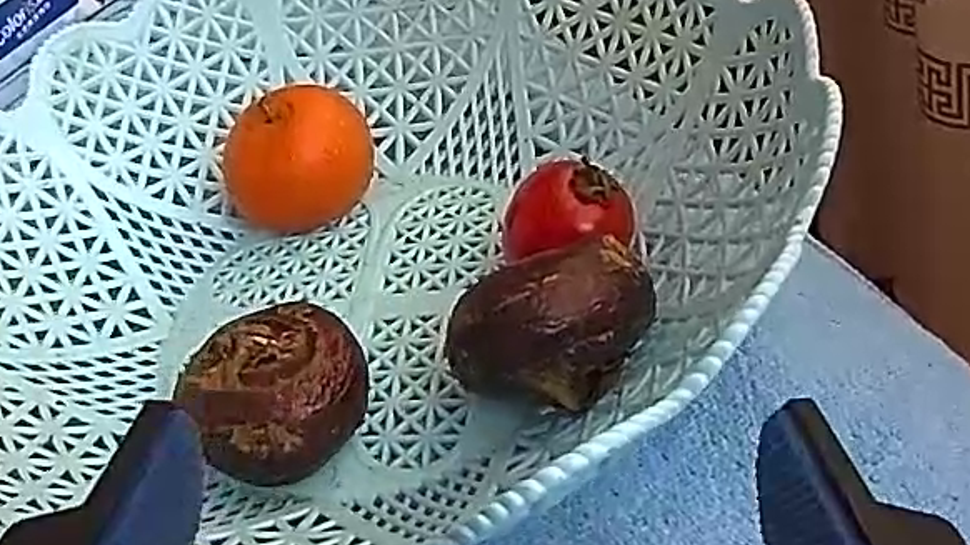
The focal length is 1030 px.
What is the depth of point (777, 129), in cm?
19.8
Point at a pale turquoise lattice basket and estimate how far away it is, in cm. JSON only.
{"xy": [60, 259], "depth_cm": 25.3}
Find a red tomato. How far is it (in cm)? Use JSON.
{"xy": [569, 199], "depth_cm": 21.4}
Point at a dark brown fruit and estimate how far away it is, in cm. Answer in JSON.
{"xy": [274, 394], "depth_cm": 19.3}
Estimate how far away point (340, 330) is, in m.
0.21
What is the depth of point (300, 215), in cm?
25.5
